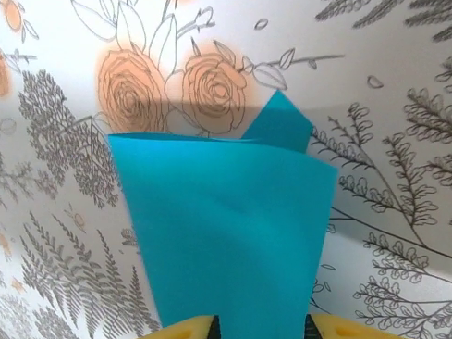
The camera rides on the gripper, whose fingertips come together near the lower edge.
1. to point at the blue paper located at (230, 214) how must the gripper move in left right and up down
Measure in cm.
left by 1.0cm and up by 1.4cm
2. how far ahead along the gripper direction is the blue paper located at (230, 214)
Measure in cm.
around 3.7cm
